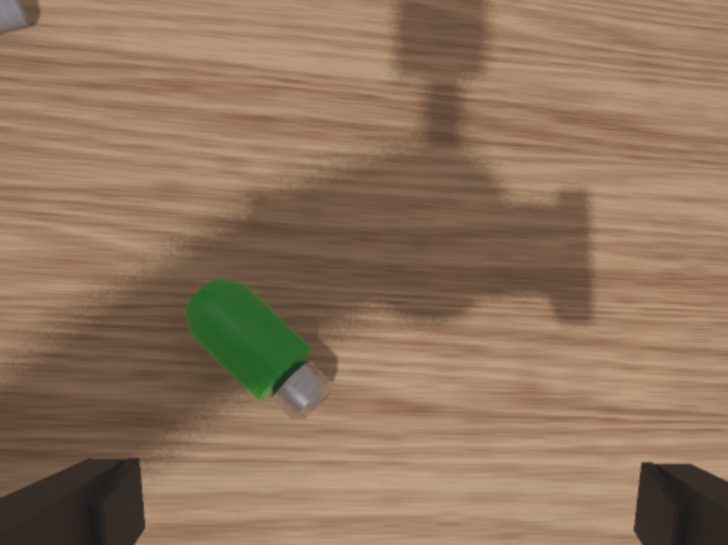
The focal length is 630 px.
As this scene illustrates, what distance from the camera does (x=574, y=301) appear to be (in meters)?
0.228

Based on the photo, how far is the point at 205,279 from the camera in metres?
0.217

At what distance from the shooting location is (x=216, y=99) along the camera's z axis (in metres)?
0.237

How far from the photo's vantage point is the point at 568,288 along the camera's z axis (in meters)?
0.229

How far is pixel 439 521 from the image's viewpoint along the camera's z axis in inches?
7.91

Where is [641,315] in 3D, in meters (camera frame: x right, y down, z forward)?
(0.103, 0.016, 0.229)

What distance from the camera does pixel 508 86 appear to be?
0.826ft

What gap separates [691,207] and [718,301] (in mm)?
39

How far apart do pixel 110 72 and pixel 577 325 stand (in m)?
0.191

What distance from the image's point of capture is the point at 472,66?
253 mm

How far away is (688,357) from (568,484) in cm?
6.7

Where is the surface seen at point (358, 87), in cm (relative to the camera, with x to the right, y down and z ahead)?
(-0.2, -7.1, 24.4)

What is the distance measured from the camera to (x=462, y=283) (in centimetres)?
22.5

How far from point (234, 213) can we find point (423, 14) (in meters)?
0.113
